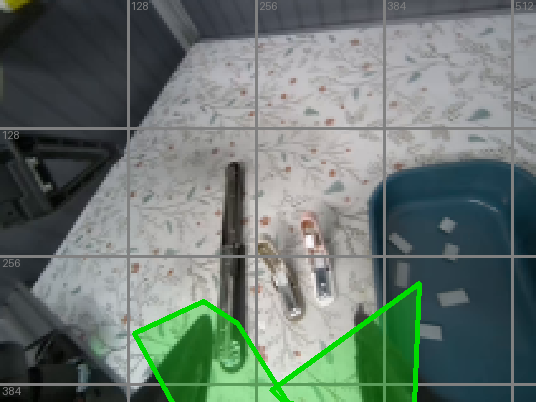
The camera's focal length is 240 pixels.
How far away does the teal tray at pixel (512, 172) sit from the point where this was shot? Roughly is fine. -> 0.25 meters
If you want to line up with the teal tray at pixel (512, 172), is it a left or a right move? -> right
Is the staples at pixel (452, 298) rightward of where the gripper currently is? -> yep
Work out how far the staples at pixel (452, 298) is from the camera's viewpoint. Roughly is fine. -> 0.26 meters
